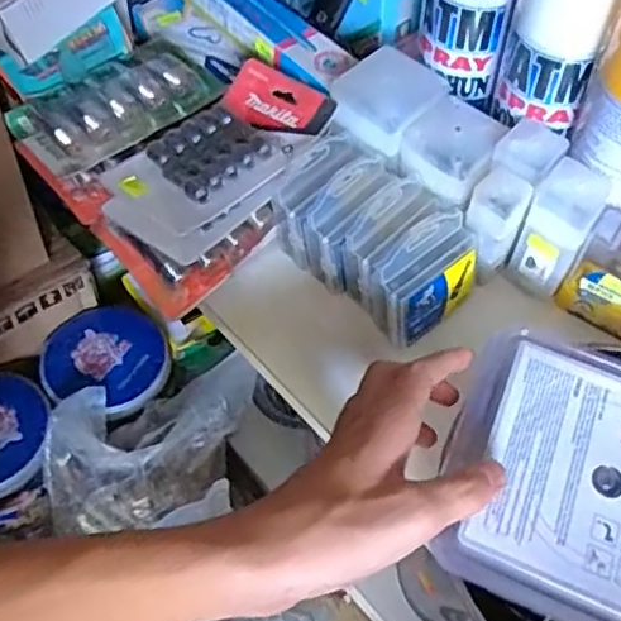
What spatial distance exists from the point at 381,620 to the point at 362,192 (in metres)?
0.434

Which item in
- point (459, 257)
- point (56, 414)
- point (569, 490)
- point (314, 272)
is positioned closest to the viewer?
point (569, 490)

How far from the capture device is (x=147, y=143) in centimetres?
50.1

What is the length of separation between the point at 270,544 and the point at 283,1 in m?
0.422

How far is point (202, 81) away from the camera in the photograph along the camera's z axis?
54.8 centimetres

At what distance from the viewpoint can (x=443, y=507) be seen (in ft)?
1.082

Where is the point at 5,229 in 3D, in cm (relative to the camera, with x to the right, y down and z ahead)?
(-25.4, -6.9, 63.7)

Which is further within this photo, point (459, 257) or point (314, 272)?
point (314, 272)

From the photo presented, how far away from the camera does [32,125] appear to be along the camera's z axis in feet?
1.777

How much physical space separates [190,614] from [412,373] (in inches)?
5.90

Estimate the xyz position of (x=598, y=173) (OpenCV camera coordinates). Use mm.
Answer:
(173, -82, 438)

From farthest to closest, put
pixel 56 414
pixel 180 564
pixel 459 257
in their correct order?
pixel 56 414 > pixel 459 257 > pixel 180 564

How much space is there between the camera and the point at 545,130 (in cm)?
46.2

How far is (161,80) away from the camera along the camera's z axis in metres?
0.537

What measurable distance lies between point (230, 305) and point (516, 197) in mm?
205

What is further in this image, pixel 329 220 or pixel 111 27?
pixel 111 27

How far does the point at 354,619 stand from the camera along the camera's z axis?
0.725 m

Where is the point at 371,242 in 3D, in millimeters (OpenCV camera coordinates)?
(38, -43, 465)

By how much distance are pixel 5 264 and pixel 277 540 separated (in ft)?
1.460

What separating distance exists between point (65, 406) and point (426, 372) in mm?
397

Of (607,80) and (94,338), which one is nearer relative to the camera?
(607,80)

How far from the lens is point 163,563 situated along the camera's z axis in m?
0.302

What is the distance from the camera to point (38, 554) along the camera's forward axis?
0.995ft
